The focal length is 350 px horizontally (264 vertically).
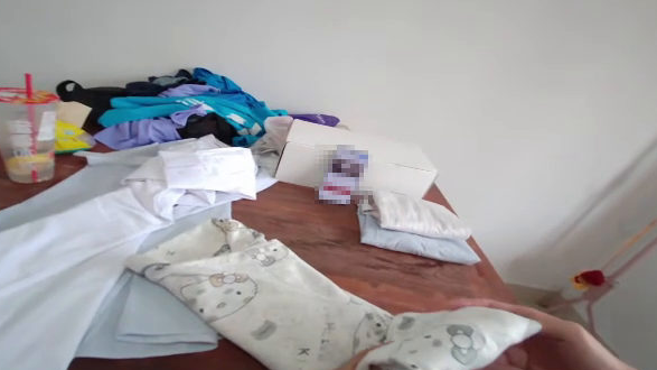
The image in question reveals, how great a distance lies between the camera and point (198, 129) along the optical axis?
0.771 metres

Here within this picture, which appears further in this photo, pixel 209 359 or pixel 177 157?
pixel 177 157

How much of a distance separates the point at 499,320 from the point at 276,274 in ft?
0.837

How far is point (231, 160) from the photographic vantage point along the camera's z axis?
66.3 cm

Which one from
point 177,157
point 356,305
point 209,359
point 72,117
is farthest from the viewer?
point 72,117

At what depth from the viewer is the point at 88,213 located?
470mm

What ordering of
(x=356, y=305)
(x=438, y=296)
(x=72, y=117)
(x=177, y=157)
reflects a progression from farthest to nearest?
(x=72, y=117) → (x=177, y=157) → (x=438, y=296) → (x=356, y=305)

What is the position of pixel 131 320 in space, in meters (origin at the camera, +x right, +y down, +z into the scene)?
(-0.207, 0.187, 0.368)

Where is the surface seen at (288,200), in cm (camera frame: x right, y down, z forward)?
(-8.0, 4.1, 69.3)

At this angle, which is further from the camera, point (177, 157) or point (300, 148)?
point (300, 148)

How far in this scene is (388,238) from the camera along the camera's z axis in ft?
1.970

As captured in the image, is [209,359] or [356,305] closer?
[209,359]

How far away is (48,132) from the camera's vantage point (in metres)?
0.525

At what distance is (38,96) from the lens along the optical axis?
1.635ft

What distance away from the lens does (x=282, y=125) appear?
83.6cm

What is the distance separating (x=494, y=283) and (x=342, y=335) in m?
0.353

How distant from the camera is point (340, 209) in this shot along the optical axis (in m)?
0.727

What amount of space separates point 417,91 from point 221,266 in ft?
3.236

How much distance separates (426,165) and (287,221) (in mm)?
357

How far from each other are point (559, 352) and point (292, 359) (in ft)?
0.823

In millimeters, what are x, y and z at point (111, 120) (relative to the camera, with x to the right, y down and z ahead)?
(-469, -183, 738)

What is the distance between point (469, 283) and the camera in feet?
1.913

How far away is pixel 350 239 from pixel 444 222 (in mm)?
178
